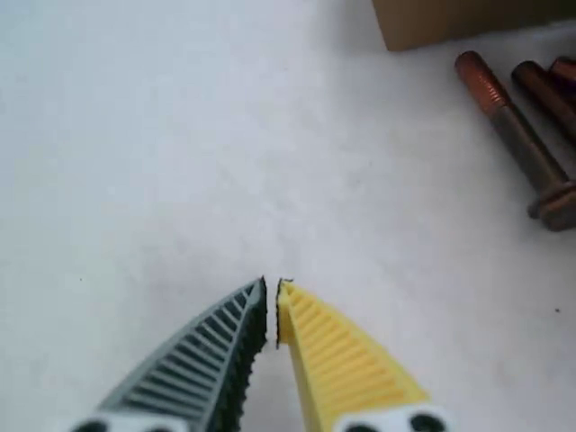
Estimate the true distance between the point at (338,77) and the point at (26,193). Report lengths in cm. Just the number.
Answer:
25.0
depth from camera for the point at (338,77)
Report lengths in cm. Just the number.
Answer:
18.8
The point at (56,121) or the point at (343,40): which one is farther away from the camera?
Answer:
point at (56,121)
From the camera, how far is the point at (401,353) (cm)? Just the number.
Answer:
14.9
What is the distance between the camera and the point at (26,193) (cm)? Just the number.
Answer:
30.2
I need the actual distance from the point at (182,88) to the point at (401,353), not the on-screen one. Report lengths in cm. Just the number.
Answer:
19.2
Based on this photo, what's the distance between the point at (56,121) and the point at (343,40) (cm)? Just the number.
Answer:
23.1
